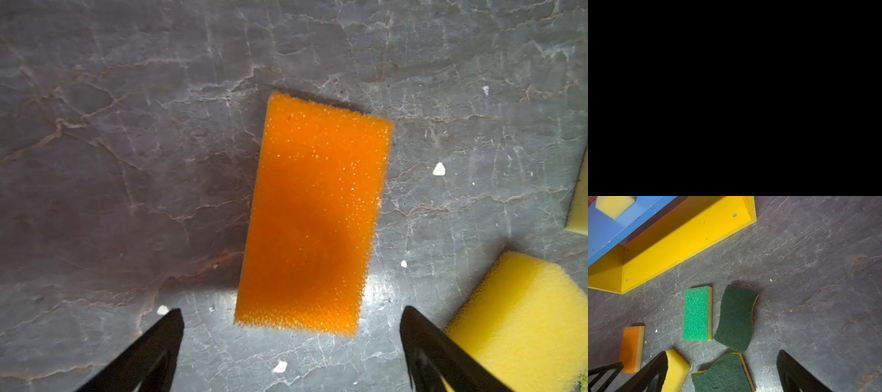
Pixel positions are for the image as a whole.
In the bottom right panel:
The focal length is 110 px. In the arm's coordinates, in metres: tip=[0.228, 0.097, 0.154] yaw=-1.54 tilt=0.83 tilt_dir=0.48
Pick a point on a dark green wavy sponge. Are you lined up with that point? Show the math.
Dark green wavy sponge: pixel (723, 375)
Going straight down, the gripper lands at: (748, 341)
Error right in the picture: about -0.049 m
Error up in the picture: about -0.058 m
Picture right, in the arm's axes = (cos(yaw), sin(yaw)) = (cos(-1.54), sin(-1.54)) = (0.031, -1.000)
Picture up, in the arm's axes = (-sin(yaw), cos(yaw)) = (1.000, 0.031)
Move = error right * picture right + error up * picture up = -0.049 * (0.031, -1.000) + (-0.058) * (1.000, 0.031) = (-0.060, 0.047) m
Target = tip + move = (0.228, 0.097) + (-0.060, 0.047) = (0.168, 0.144) m
Length of the move = sqrt((-0.060)^2 + 0.047^2) = 0.076 m
Lined up (within 0.02 m)? 0.076 >= 0.02, so no
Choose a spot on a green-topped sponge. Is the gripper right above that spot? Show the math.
Green-topped sponge: pixel (697, 313)
Going straight down, the gripper lands at: (748, 341)
Error right in the picture: about -0.113 m
Error up in the picture: about 0.051 m
Picture right, in the arm's axes = (cos(yaw), sin(yaw)) = (cos(-1.54), sin(-1.54)) = (0.031, -1.000)
Picture up, in the arm's axes = (-sin(yaw), cos(yaw)) = (1.000, 0.031)
Move = error right * picture right + error up * picture up = -0.113 * (0.031, -1.000) + 0.051 * (1.000, 0.031) = (0.047, 0.115) m
Target = tip + move = (0.228, 0.097) + (0.047, 0.115) = (0.275, 0.212) m
Length of the move = sqrt(0.047^2 + 0.115^2) = 0.124 m
Lined up (within 0.02 m)? 0.124 >= 0.02, so no
